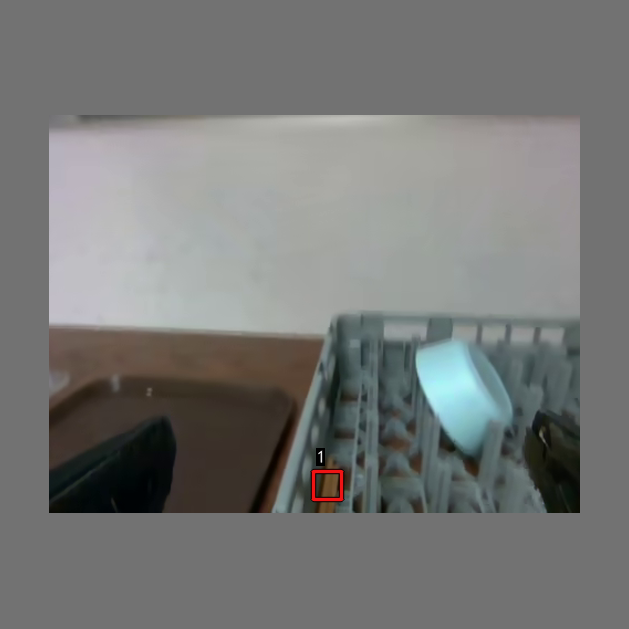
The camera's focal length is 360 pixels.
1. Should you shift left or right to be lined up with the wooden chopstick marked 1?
Going by the photo, left.
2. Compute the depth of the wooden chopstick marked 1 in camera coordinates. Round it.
0.33 m from the camera.
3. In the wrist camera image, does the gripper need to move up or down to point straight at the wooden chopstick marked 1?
Down, as the camera sees it.
